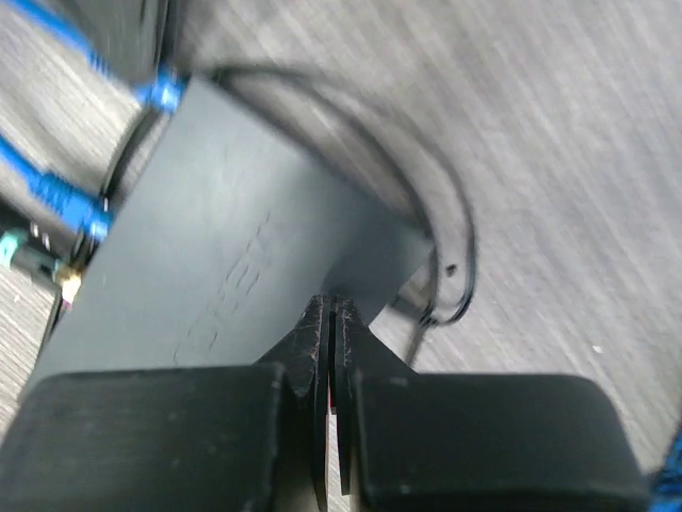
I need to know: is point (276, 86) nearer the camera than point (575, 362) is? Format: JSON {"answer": true}
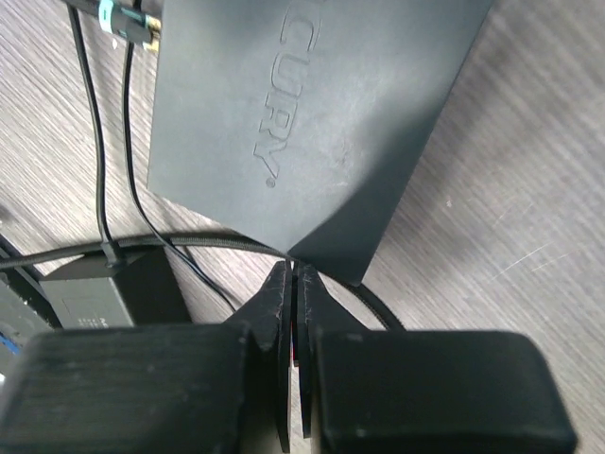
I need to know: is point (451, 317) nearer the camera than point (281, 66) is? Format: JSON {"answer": false}
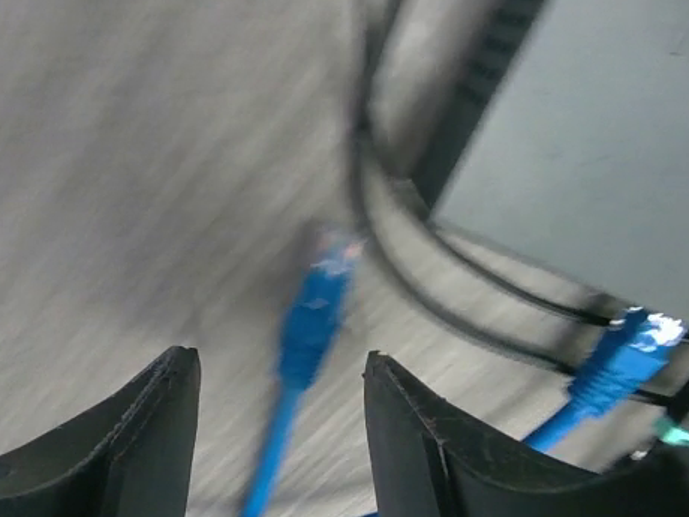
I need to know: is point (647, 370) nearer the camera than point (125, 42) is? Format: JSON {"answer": false}
